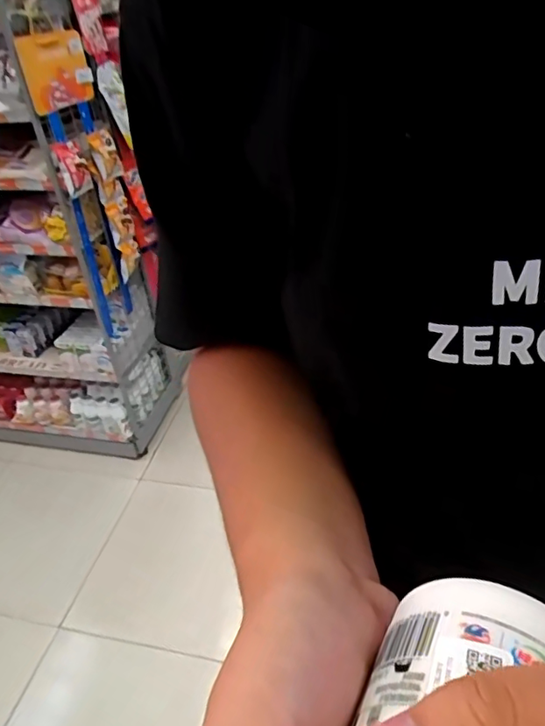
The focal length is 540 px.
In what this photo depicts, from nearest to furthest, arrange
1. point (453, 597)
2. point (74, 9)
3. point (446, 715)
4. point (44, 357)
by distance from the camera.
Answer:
point (446, 715), point (453, 597), point (74, 9), point (44, 357)

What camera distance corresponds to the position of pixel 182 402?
202.4cm

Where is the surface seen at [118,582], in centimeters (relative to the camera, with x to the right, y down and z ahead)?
(-44.1, 63.1, 155.9)

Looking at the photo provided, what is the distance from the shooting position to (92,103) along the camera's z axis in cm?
130.9

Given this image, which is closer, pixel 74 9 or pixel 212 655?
pixel 74 9

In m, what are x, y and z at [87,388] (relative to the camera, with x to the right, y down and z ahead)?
(-0.621, 0.085, 1.822)

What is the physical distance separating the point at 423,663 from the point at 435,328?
0.364 ft

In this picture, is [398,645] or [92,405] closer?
[398,645]

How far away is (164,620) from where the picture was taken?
1593 mm

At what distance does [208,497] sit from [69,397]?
0.575m

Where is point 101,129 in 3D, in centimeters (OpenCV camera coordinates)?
(-42.2, -57.6, 133.9)

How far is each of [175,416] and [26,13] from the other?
1242 mm

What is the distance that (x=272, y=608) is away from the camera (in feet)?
0.543

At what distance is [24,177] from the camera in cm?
125.5

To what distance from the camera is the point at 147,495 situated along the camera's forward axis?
1.739 meters

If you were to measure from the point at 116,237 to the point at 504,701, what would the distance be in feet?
4.820

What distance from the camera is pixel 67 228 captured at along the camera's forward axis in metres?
1.315

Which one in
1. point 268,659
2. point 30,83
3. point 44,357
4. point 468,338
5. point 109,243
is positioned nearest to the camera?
point 268,659

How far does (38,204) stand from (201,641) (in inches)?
51.42

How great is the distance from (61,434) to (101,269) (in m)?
0.705

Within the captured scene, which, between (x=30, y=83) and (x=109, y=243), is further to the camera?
(x=109, y=243)

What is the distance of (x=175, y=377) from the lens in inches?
81.13

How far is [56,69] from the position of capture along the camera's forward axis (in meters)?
1.181
